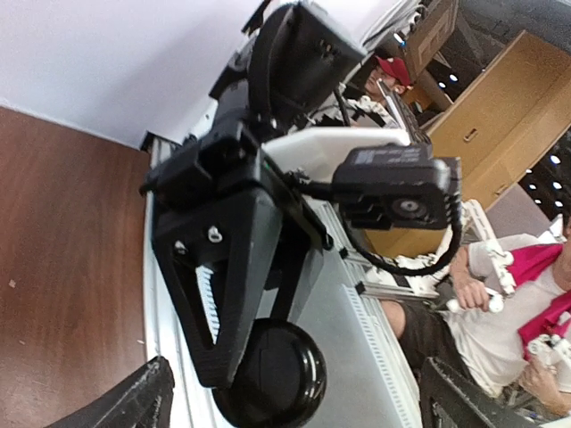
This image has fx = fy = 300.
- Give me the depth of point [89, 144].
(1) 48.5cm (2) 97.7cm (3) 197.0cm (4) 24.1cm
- 1
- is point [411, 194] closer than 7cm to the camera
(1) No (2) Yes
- 1
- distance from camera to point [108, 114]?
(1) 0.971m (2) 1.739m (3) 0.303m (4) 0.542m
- 4
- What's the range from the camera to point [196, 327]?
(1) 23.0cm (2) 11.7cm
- 2
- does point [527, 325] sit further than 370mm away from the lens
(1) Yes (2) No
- 1
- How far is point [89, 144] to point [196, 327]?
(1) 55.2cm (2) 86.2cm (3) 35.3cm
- 1
